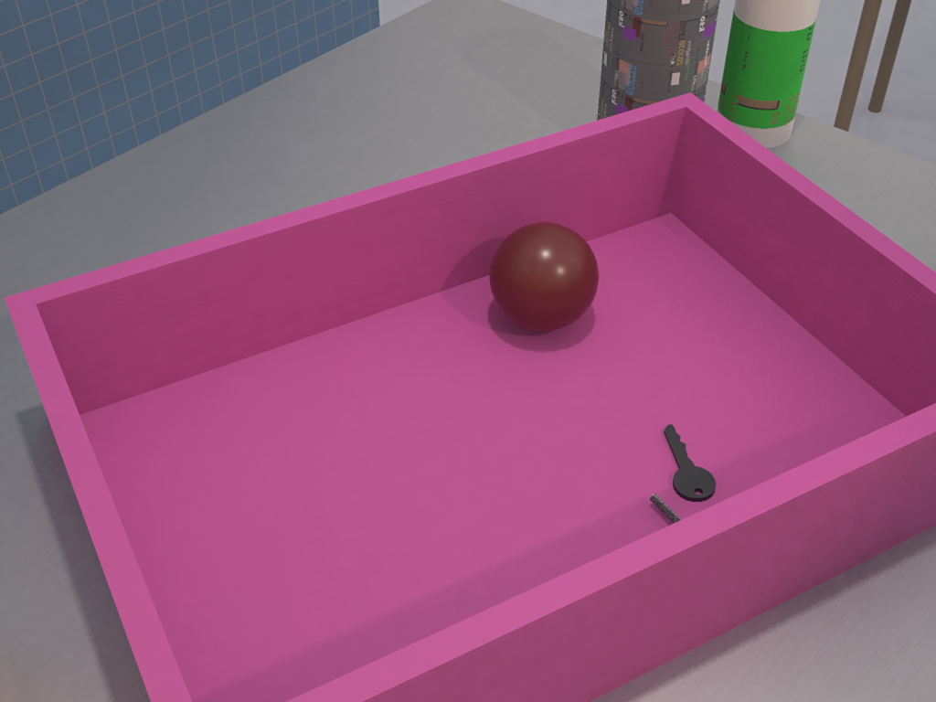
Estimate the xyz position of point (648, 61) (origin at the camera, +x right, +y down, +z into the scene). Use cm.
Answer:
(10.6, -17.0, 65.9)

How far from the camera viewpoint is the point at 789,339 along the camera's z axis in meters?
0.588

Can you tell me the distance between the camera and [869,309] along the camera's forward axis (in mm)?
545

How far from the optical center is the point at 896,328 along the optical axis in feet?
1.747

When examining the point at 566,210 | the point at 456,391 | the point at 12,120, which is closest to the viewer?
the point at 456,391

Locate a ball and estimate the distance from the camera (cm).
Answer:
[544, 276], 55.5 cm

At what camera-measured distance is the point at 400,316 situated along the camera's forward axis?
603 mm

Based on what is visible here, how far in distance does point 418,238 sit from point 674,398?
0.156 m

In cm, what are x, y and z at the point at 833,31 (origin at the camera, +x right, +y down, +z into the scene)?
(86.1, -75.3, 264.3)

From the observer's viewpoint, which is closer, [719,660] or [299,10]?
[719,660]

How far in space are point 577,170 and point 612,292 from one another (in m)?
0.070

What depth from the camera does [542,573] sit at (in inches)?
18.85

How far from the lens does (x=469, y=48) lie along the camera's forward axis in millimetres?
833

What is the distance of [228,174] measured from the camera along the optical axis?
71.1cm

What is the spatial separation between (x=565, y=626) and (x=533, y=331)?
23.0 cm

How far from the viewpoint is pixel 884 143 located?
2282 mm

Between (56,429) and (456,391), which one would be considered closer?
(56,429)

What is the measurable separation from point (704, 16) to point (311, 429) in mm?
330
